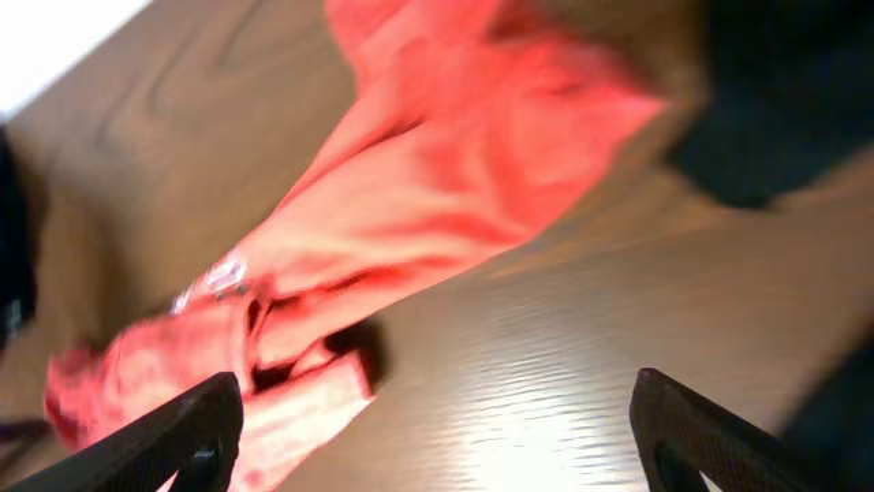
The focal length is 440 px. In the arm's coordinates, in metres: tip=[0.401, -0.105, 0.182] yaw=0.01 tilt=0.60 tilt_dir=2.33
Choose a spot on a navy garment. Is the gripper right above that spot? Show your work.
Navy garment: pixel (784, 125)
Going straight down, the gripper lands at: (568, 303)
Gap right in the image ≈ 0.103 m
Gap up in the image ≈ 0.094 m
Image right, in the arm's axes = (cos(yaw), sin(yaw)) = (cos(0.01), sin(0.01)) = (1.000, 0.010)
Image up, in the arm's axes = (-sin(yaw), cos(yaw)) = (-0.010, 1.000)
Move = gap right × image right + gap up × image up = 0.103 × (1.000, 0.010) + 0.094 × (-0.010, 1.000) = (0.102, 0.095) m
New position = tip + move = (0.401, -0.105) + (0.102, 0.095) = (0.503, -0.010) m
Length of the move = √(0.102² + 0.095²) = 0.139 m
Lined up (within 0.02 m)? 0.139 ≥ 0.02, so no
